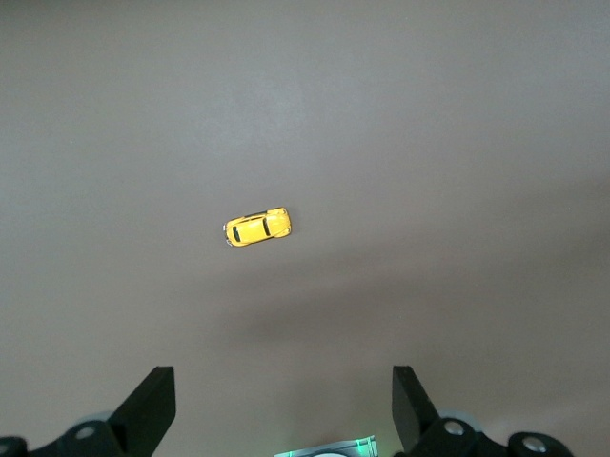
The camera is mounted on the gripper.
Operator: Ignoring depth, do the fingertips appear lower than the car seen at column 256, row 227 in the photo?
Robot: Yes.
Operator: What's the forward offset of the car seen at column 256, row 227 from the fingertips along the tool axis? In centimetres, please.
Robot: Roughly 43.3 centimetres.
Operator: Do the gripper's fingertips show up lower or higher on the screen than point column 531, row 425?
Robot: Higher.
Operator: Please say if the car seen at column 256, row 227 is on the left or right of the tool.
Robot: Left.
